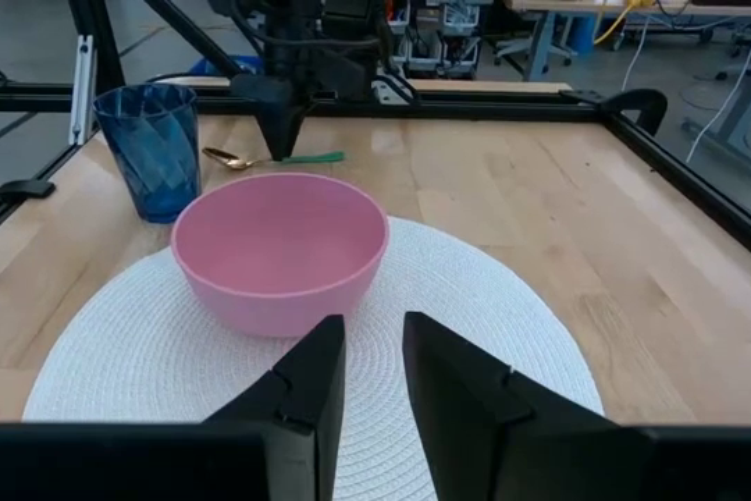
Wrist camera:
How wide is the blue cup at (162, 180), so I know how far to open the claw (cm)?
7.3 cm

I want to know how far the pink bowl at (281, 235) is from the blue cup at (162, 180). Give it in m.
0.130 m

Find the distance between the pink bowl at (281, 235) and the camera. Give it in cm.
38.7 cm

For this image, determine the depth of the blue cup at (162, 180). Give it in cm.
41.7 cm

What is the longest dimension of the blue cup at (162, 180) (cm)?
13.2 cm

